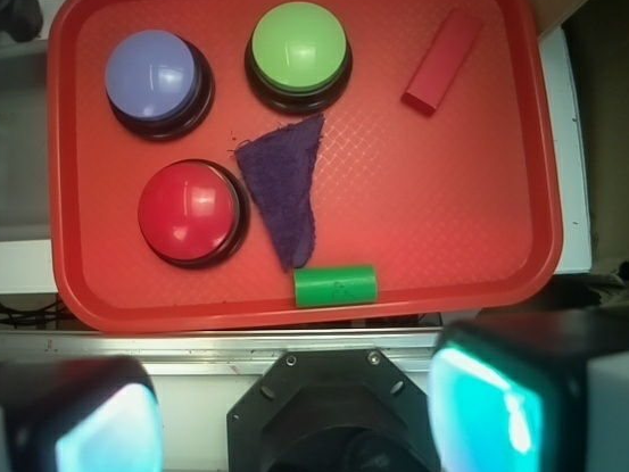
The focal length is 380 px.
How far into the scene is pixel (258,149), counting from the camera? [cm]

29.1 cm, roughly.

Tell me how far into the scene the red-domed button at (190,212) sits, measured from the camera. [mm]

Roughly 270 mm from the viewpoint.

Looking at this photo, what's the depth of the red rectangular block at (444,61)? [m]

0.309 m from the camera.

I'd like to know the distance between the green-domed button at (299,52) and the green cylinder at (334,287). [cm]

approx 17.7 cm

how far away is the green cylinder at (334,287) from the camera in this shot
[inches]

About 11.2 in.

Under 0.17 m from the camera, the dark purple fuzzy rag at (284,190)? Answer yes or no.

No

